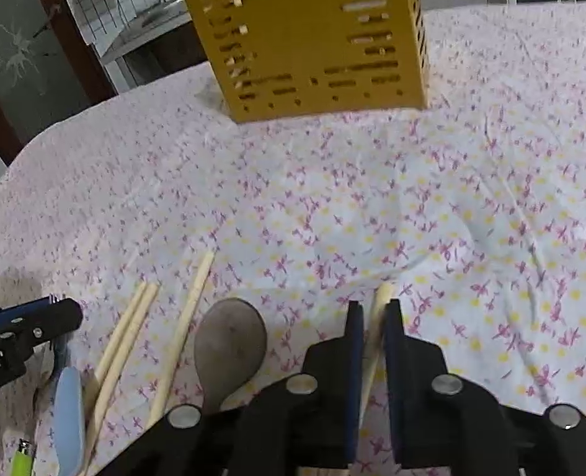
What is the distance between the camera and the yellow slotted utensil holder seen at <309, 34>? Reply in plain English.
It's about 21.8 centimetres away.
Please determine how far apart the yellow slotted utensil holder seen at <309, 34> and the spot at <565, 263> are. Reply in plain English.
About 19.7 centimetres apart.
Depth reading at the spot at <162, 185>? Reply in plain English.
Approximately 26.6 centimetres.
Which of these is closer to the viewer: the spot at <154, 88> or the spot at <196, 258>? Reply in plain English.
It looks like the spot at <196, 258> is nearer.
which is nearer, the spot at <128, 26> or the spot at <247, 330>
Reply in plain English.
The spot at <247, 330>, I think.
How far away does the spot at <565, 263> sit from the point where this was shot? Reply in plain English.
It's roughly 12.5 centimetres from the lens.
how far is it the spot at <128, 26> to the spot at <162, 185>
Reply in plain English.
Roughly 109.5 centimetres in a straight line.
Any idea how far the spot at <154, 88> is from the spot at <196, 258>? Reply in plain English.
I'd say 32.5 centimetres.
